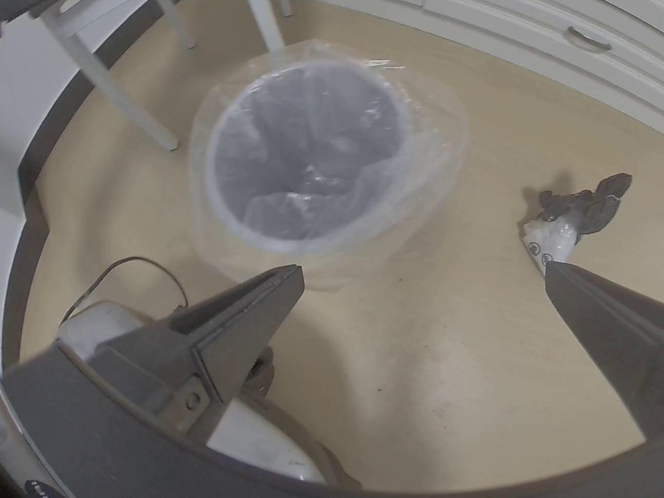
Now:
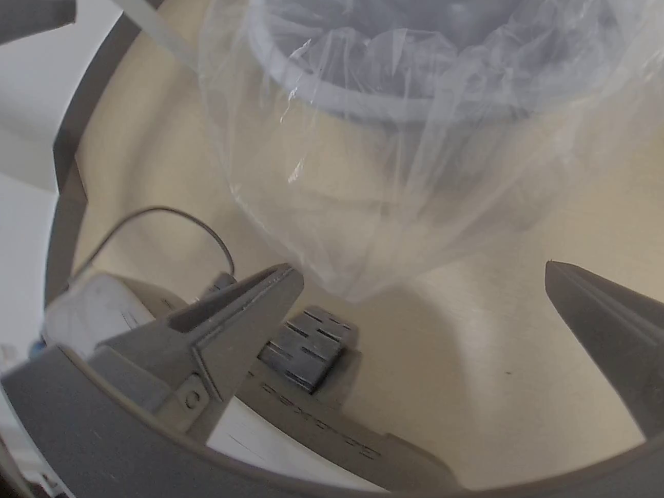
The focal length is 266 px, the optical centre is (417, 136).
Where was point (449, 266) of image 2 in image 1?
[337, 310]
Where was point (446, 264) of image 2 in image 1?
[335, 309]
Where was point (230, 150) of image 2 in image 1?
[183, 210]
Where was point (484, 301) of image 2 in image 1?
[361, 336]
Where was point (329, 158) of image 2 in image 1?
hidden
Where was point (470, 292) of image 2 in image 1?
[351, 329]
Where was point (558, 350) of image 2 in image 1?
[417, 376]
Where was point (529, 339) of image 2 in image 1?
[394, 366]
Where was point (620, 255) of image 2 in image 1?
[466, 310]
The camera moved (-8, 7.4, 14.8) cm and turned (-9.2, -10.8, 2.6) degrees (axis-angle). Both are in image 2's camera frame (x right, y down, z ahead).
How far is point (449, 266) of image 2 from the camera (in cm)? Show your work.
Same point in image 1: (337, 310)
Lens distortion: too large to triangulate
Estimated depth ≈ 28.7 cm
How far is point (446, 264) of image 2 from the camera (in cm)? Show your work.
Same point in image 1: (335, 309)
Lens distortion: too large to triangulate
Estimated depth ≈ 28.9 cm
